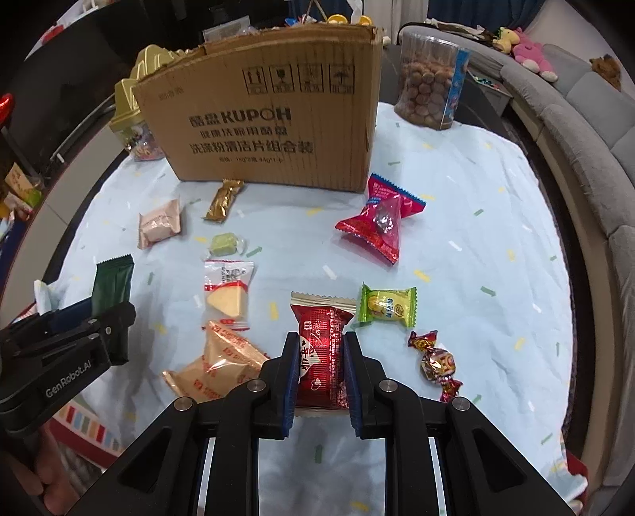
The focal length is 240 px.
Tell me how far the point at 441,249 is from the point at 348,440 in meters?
0.18

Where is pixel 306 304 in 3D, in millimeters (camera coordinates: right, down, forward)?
(-7, 16, 122)

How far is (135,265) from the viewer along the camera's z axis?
219 millimetres

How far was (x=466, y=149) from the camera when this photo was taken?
10.53 inches

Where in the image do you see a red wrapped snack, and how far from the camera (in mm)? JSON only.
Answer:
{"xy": [322, 357], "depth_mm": 106}

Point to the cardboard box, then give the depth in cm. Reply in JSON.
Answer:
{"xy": [270, 119], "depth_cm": 17.0}

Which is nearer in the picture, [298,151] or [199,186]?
[298,151]

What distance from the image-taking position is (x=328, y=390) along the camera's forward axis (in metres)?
0.10

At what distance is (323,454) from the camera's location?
13.8 cm

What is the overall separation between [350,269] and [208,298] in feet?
0.40

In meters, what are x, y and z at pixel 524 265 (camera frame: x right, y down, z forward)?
(0.210, -0.008, 0.188)

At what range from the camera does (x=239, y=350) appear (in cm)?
15.1

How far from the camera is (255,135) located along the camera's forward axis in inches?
7.38

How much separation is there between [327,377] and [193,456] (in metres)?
0.07

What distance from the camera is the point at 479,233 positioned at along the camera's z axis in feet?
0.68

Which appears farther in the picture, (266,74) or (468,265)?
(468,265)

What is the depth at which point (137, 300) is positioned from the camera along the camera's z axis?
0.20m

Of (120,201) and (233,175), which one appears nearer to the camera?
(233,175)

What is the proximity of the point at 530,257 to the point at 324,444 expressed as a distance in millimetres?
265
